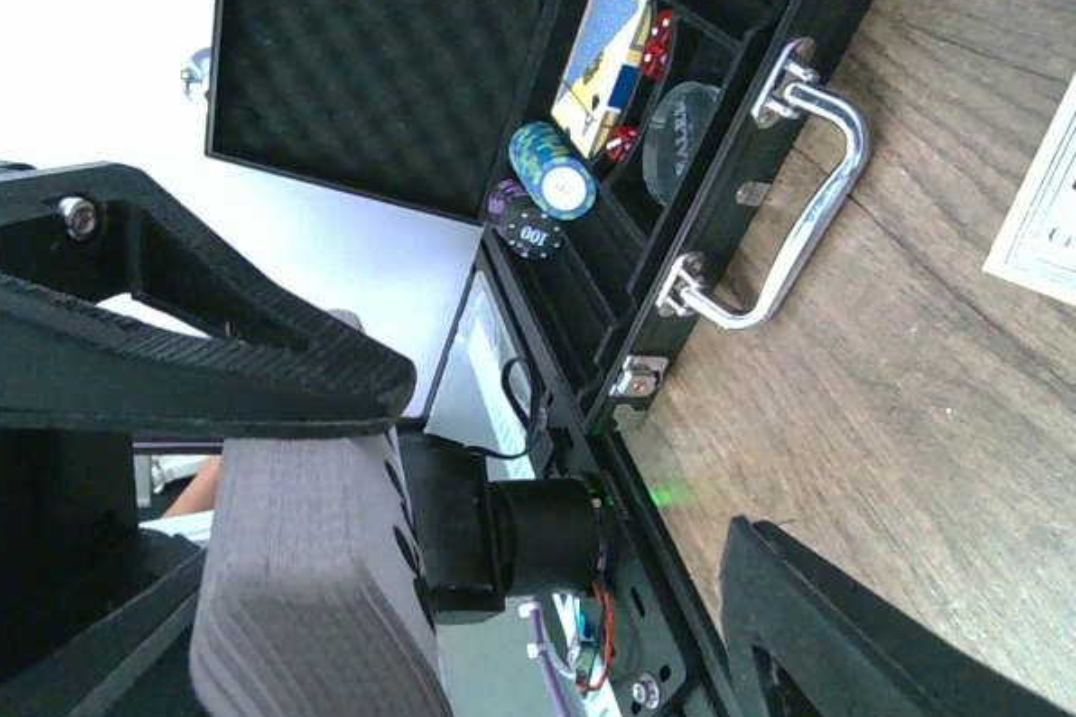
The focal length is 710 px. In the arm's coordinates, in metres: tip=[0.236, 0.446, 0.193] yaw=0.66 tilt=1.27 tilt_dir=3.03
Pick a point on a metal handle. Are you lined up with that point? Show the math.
Metal handle: pixel (793, 91)
Spot straight below the gripper: (506, 561)
Offset right in the picture ~ -0.077 m, after correcting for the viewing angle (in raw pixels, the point is right of the landing spot)
Offset up in the picture ~ 0.158 m
Picture right, in the arm's axes = (cos(yaw), sin(yaw)) = (cos(0.66), sin(0.66)) = (0.790, 0.613)
Picture up, in the arm's axes = (-sin(yaw), cos(yaw)) = (-0.613, 0.790)
Move = offset right * picture right + offset up * picture up = -0.077 * (0.790, 0.613) + 0.158 * (-0.613, 0.790) = (-0.158, 0.078) m
Goal = tip + move = (0.236, 0.446) + (-0.158, 0.078) = (0.078, 0.524) m
Distance to move = sqrt((-0.158)**2 + 0.078**2) = 0.176 m
Lined up (within 0.02 m)? 0.176 >= 0.02, so no
